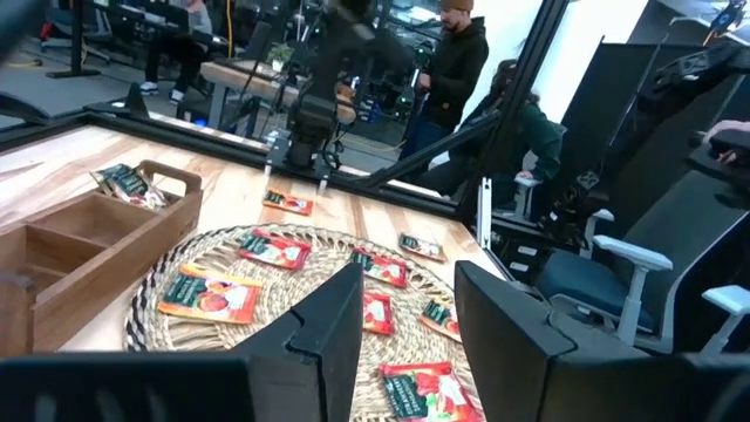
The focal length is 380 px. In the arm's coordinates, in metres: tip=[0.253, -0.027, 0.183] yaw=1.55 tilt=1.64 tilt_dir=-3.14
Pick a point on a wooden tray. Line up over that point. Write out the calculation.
Wooden tray: pixel (82, 247)
Spot straight below the gripper: below the image
Offset right in the image: about -0.216 m
Offset up in the image: about 0.179 m
Image right, in the arm's axes = (cos(yaw), sin(yaw)) = (cos(1.55), sin(1.55)) = (0.021, 1.000)
Image up, in the arm's axes = (-sin(yaw), cos(yaw)) = (-1.000, 0.021)
Move = offset right * image right + offset up * image up = -0.216 * (0.021, 1.000) + 0.179 * (-1.000, 0.021) = (-0.184, -0.212) m
Target = tip + move = (0.253, -0.027) + (-0.184, -0.212) = (0.069, -0.239) m
Distance to move = sqrt((-0.184)^2 + (-0.212)^2) = 0.281 m
Lined up already (within 0.02 m)? 0.281 >= 0.02, so no
